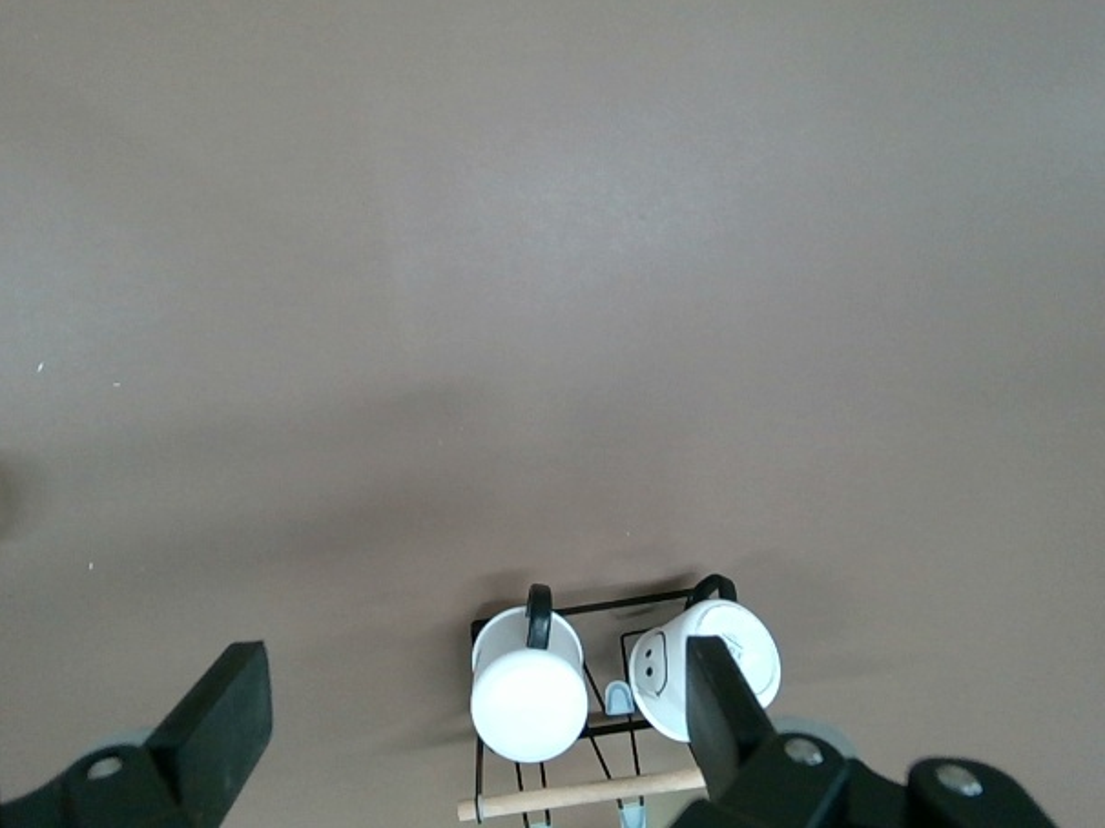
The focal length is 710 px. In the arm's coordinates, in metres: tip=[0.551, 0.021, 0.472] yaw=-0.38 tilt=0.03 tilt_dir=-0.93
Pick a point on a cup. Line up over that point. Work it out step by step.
Cup: pixel (527, 704)
Going straight down, the gripper lands at: (497, 392)
Offset right in the image: about 0.020 m
Offset up in the image: about -0.214 m
Image right, in the arm's axes = (cos(yaw), sin(yaw)) = (cos(-0.38), sin(-0.38)) = (0.929, -0.371)
Image up, in the arm's axes = (-sin(yaw), cos(yaw)) = (0.371, 0.929)
Move = offset right * image right + offset up * image up = 0.020 * (0.929, -0.371) + (-0.214) * (0.371, 0.929) = (-0.061, -0.206) m
New position = tip + move = (0.551, 0.021) + (-0.061, -0.206) = (0.490, -0.185) m
Distance to move = sqrt((-0.061)^2 + (-0.206)^2) = 0.215 m
Lined up to begin with (within 0.02 m)? 0.215 >= 0.02, so no
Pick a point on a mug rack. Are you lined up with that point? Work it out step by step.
Mug rack: pixel (544, 796)
Going straight down, the gripper lands at: (497, 392)
Offset right in the image: about 0.030 m
Offset up in the image: about -0.278 m
Image right, in the arm's axes = (cos(yaw), sin(yaw)) = (cos(-0.38), sin(-0.38)) = (0.929, -0.371)
Image up, in the arm's axes = (-sin(yaw), cos(yaw)) = (0.371, 0.929)
Move = offset right * image right + offset up * image up = 0.030 * (0.929, -0.371) + (-0.278) * (0.371, 0.929) = (-0.075, -0.269) m
New position = tip + move = (0.551, 0.021) + (-0.075, -0.269) = (0.476, -0.248) m
Distance to move = sqrt((-0.075)^2 + (-0.269)^2) = 0.279 m
Lined up (within 0.02 m)? 0.279 >= 0.02, so no
